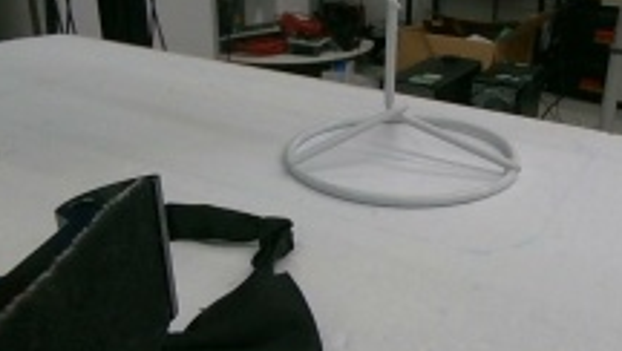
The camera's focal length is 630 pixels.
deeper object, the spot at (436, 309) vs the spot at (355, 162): The spot at (355, 162).
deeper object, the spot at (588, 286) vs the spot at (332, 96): The spot at (332, 96).
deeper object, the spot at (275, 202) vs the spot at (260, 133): The spot at (260, 133).
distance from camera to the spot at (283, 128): 16.8 inches.
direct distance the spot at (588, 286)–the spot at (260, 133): 9.4 inches.
